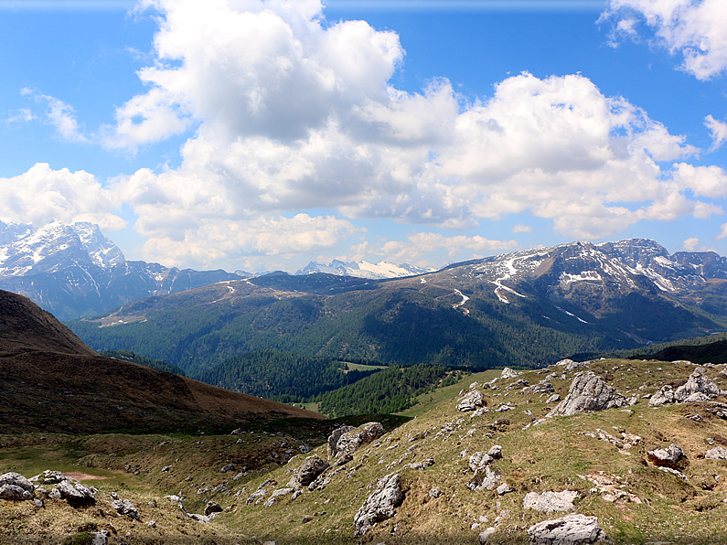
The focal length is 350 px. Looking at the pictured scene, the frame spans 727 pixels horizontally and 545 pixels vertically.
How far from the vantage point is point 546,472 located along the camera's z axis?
1158 inches

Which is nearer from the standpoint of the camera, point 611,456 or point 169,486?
point 611,456

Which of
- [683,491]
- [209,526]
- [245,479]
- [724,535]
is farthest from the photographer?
[245,479]

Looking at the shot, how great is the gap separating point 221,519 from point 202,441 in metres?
31.6

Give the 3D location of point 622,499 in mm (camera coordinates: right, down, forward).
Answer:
(18447, 16240, 25101)

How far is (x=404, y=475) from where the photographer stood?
111 feet

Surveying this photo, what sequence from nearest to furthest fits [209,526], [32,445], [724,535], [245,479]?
[724,535], [209,526], [245,479], [32,445]

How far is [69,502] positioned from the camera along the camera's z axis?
26.1m

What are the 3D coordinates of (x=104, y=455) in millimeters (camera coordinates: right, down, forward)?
(-51171, 36230, 68197)

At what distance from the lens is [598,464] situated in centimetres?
2935

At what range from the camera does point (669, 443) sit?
32.9 m

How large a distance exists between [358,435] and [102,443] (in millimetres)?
57967

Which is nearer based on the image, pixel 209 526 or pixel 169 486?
pixel 209 526

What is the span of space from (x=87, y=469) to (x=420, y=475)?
211 ft

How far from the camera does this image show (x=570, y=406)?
162 ft

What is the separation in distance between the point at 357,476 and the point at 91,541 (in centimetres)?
2729

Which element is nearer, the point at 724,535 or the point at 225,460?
the point at 724,535

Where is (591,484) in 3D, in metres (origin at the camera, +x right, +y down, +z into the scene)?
(17.34, 16.16, 26.79)

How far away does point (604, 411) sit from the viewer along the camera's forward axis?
44949mm

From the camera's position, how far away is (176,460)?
6287cm

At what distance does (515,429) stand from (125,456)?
235 feet

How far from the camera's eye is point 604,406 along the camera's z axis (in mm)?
48099

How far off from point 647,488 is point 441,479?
1572 centimetres
